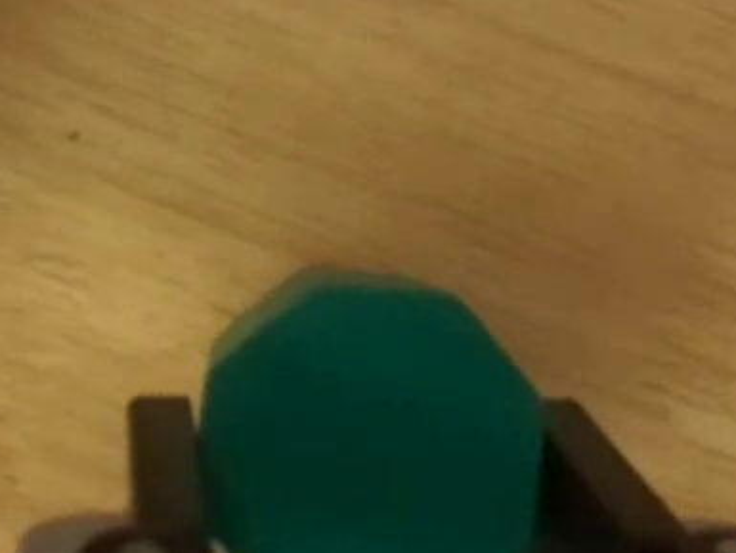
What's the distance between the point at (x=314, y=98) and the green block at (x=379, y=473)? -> 0.060 m
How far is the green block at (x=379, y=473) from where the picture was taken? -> 0.157 m
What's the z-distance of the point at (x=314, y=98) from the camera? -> 0.195 m
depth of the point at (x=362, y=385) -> 0.156 m
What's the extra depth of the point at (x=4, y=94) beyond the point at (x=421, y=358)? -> 0.037 m
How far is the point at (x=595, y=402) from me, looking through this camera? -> 0.199 m
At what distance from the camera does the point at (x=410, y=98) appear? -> 0.196 m
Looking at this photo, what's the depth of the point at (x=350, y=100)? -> 0.195 m
